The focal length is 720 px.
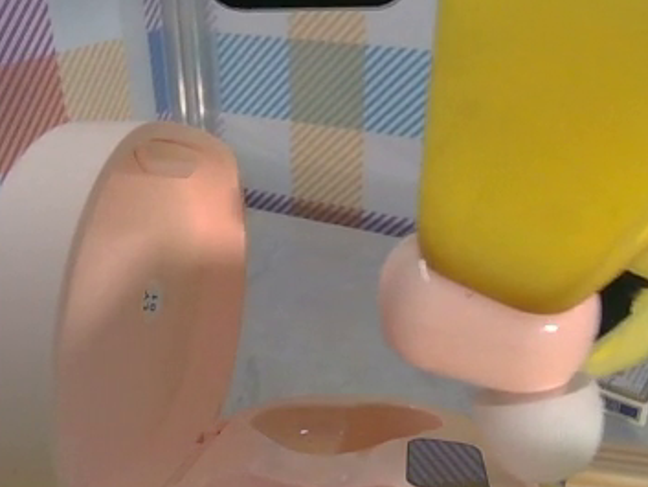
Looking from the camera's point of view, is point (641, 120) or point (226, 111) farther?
point (226, 111)

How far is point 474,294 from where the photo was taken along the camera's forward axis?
0.064 m

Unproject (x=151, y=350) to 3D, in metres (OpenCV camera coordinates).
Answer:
(-0.018, 0.011, 0.076)

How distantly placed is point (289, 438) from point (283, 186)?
752mm

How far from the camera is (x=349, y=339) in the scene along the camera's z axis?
20.89 inches

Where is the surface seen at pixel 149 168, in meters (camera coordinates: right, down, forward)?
(-0.018, -0.008, 0.074)

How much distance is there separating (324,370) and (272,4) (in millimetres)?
374

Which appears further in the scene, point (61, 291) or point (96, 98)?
point (96, 98)

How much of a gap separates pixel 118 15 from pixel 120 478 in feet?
2.398

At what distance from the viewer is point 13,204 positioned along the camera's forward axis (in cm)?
5.4

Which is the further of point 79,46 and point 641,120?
point 79,46

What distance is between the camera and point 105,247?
0.068 m

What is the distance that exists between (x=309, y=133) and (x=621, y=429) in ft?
1.545

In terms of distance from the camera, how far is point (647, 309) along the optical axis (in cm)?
7.9

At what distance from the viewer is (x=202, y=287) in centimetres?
9.1

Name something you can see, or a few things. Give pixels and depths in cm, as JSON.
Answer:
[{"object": "small printed box", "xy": [647, 381], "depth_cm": 44.9}]

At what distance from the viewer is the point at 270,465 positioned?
0.232 feet

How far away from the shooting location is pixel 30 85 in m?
0.642
